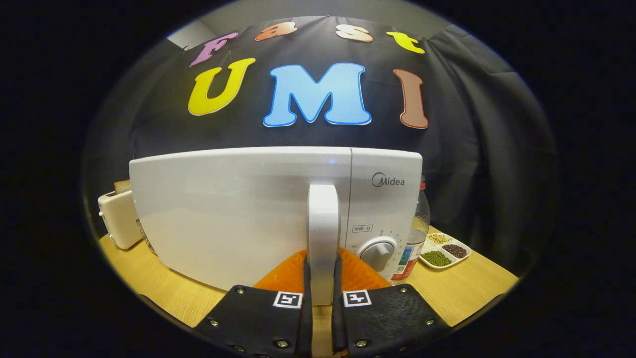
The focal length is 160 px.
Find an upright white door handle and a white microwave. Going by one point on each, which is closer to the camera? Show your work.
Upright white door handle: pixel (322, 223), depth ≈ 10.6 cm
White microwave: pixel (238, 209), depth ≈ 13.1 cm
Depths: 10.6 < 13.1
Answer: upright white door handle
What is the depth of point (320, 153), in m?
0.128
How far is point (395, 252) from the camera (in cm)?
15.4
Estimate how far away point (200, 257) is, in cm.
14.2
